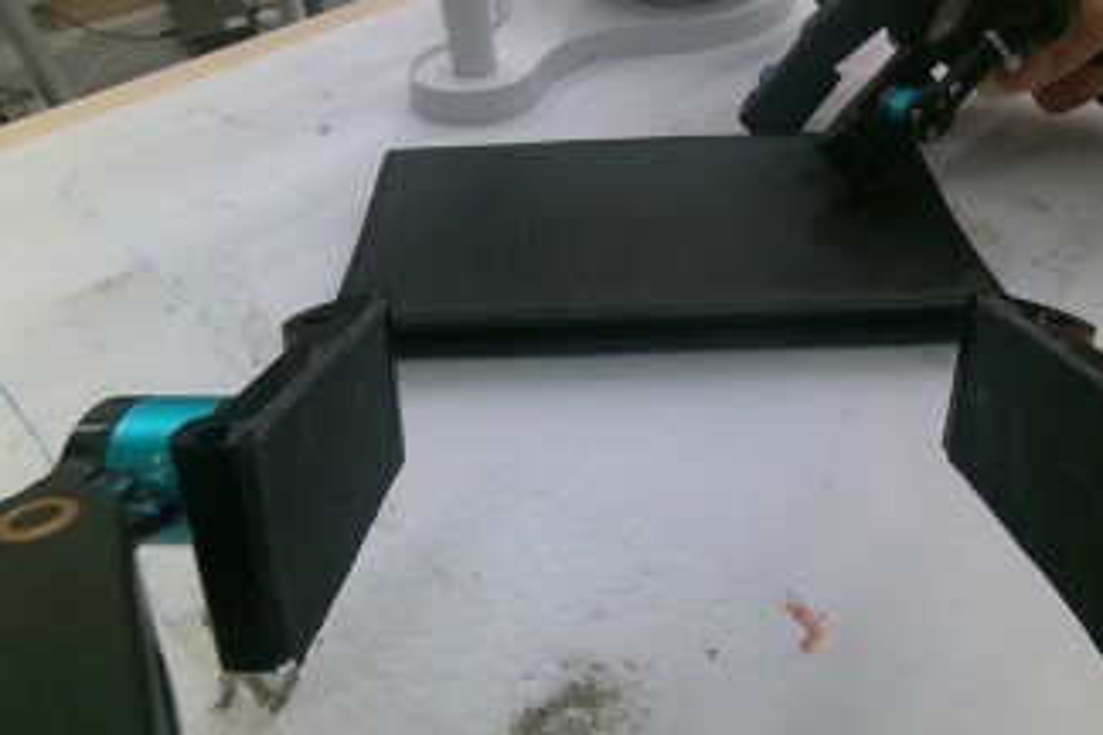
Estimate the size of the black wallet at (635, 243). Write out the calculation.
True size ≈ 18.6 cm
Edges: (354, 252), (960, 234)
Size in pixels = √((960 − 354)² + (252 − 234)²) = 606 px
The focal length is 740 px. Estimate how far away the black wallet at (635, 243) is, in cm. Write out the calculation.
Depth = focal length × true size ÷ size in pixels = 740 × 18.6 ÷ 606 = 22.7 cm
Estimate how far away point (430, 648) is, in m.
0.15
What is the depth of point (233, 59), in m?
0.38
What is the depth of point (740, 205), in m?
0.24
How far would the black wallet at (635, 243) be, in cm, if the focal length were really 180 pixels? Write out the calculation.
Depth = focal length × true size ÷ size in pixels = 180 × 18.6 ÷ 606 = 5.5 cm
